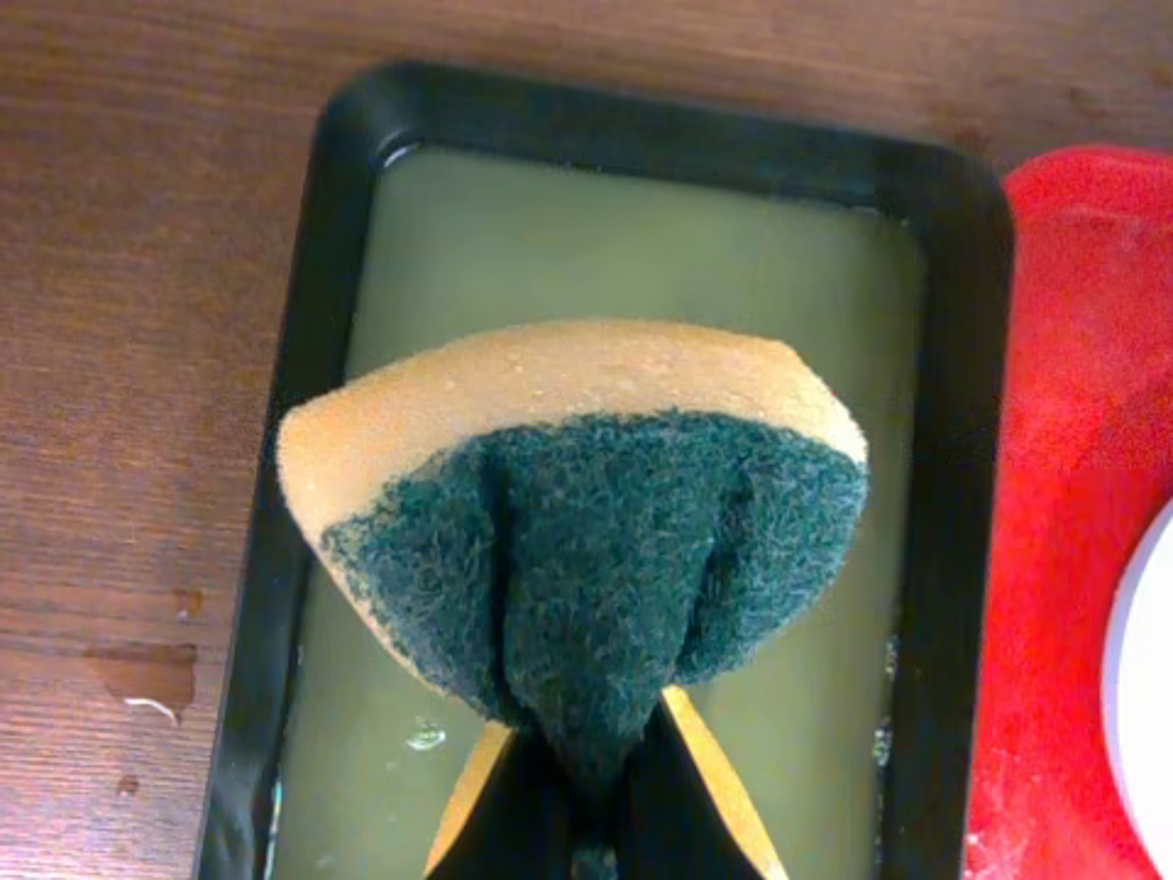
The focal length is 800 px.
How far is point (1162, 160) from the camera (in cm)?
25.0
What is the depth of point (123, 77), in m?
0.243
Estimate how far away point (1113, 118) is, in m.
0.265
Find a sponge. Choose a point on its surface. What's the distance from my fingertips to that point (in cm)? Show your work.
Where the fingertips would meet: at (596, 723), depth ≈ 9.5 cm
Sponge: at (577, 487), depth ≈ 6.7 cm
Ahead = object depth - fingertip depth = 6.7 - 9.5 = -2.8 cm
Right of the fingertips ≈ -0.1 cm
Down from the fingertips ≈ -3.0 cm
Total distance = sqrt(ahead^2 + right^2 + down^2) = sqrt((-2.8)^2 + (-0.1)^2 + (-3.0)^2) = 4.1 cm
